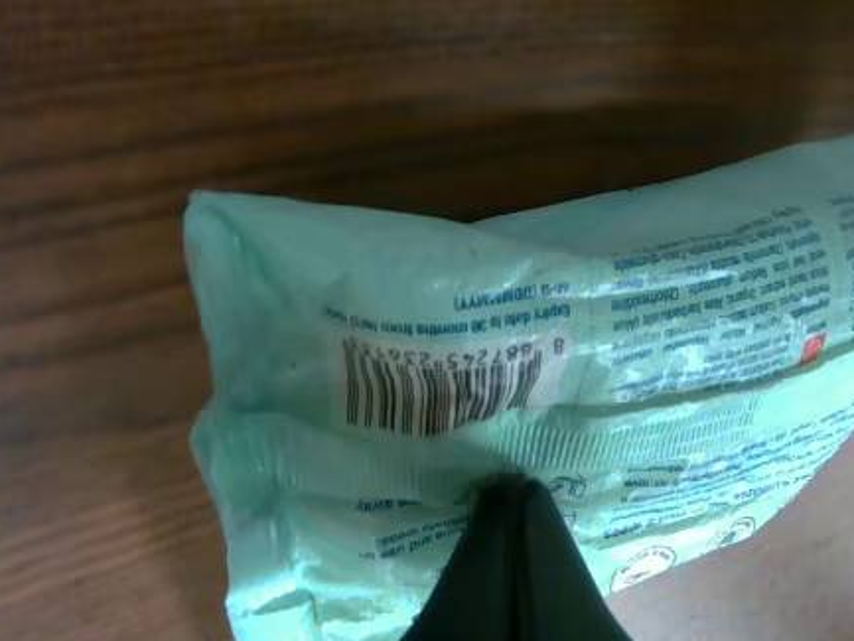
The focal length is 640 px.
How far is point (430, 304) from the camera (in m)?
0.08
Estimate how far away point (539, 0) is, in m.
0.10
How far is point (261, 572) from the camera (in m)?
0.09
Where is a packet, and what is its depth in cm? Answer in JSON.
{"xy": [624, 344], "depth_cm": 8.9}
